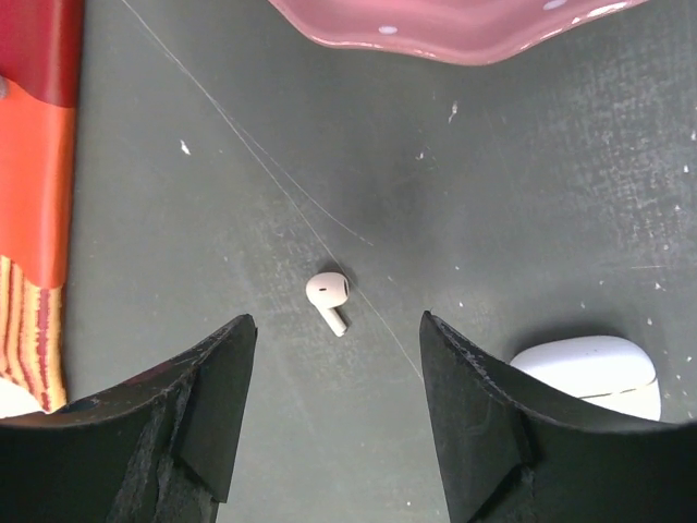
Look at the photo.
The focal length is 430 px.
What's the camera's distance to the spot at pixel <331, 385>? 8.3 inches or so.
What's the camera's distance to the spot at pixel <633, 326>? 6.6 inches or so.
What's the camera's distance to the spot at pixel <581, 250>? 6.3 inches or so.
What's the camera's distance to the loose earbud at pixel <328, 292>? 7.1 inches or so.
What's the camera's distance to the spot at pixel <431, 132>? 6.2 inches or so.
